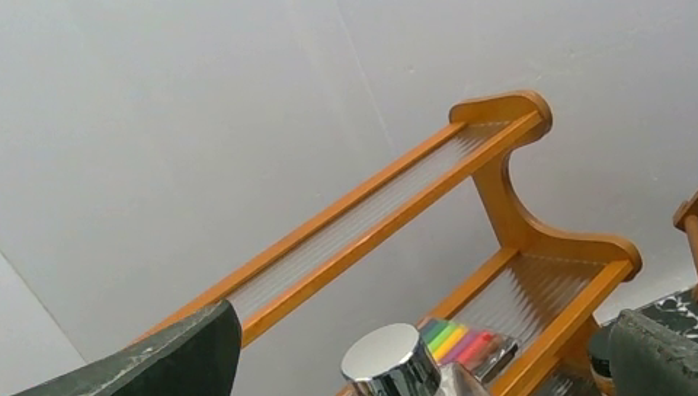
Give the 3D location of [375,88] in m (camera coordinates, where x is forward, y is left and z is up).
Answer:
(0.641, -0.029, 0.109)

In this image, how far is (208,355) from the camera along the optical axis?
135 millimetres

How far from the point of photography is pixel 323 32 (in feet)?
2.063

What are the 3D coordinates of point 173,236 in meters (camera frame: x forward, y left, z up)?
(0.685, 0.180, -0.042)

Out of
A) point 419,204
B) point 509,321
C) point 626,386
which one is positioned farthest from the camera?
point 509,321

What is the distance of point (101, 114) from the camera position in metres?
0.651

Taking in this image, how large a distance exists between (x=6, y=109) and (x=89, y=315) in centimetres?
22.3

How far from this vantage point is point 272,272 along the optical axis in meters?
0.435

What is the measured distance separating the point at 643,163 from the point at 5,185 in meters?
0.658

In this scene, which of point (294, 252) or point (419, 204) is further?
point (294, 252)

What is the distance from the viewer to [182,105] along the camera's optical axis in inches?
25.54

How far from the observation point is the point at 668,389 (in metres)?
0.103

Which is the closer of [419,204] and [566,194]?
[419,204]

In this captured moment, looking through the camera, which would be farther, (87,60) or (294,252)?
(87,60)

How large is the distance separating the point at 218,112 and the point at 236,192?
0.082 meters

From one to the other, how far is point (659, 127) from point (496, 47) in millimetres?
197

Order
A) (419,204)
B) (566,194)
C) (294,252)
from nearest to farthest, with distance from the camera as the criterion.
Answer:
(419,204), (294,252), (566,194)

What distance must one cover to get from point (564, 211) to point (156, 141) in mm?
432

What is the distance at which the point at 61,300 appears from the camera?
2.314 feet

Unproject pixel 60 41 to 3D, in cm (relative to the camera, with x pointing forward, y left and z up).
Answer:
(63.3, 26.5, 14.4)

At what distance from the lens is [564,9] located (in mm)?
614

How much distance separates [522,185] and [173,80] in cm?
36.8

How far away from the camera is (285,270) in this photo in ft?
1.417
